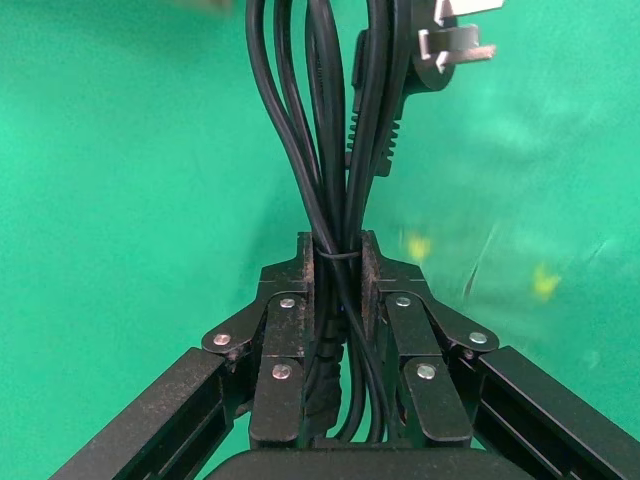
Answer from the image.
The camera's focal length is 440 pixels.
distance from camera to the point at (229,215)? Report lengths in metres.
0.25m
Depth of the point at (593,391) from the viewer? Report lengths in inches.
9in
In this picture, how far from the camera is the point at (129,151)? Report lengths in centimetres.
26cm
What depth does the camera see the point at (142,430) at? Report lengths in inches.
3in
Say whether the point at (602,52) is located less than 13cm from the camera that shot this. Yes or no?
no
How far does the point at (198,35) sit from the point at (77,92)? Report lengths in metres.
0.09m
